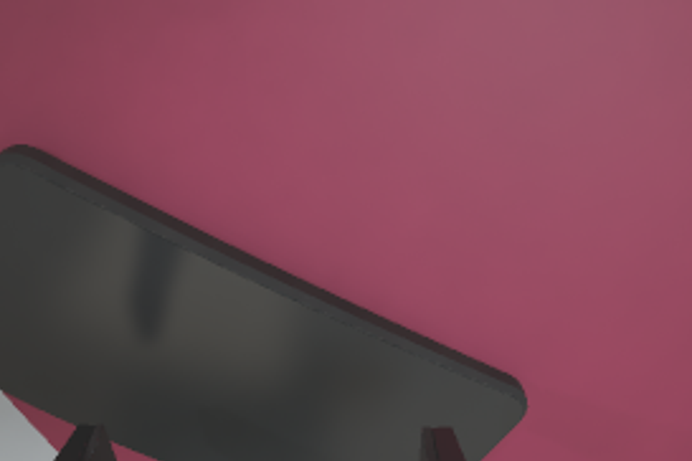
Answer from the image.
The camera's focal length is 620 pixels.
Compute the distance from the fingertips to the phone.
2.9 cm
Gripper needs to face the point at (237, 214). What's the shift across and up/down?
left 0.5 cm, up 4.1 cm
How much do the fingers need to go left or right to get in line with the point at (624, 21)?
right 7.7 cm
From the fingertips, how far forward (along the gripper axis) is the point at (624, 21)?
3.1 cm
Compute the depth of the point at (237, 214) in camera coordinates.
13.2 cm
